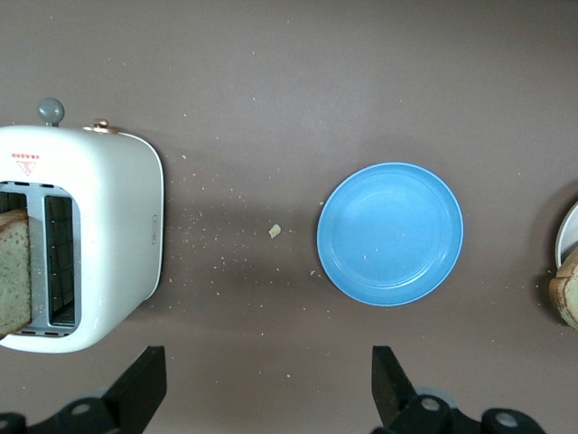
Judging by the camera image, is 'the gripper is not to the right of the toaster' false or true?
false
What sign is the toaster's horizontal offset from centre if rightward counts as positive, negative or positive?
negative
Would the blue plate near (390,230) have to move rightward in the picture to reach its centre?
no
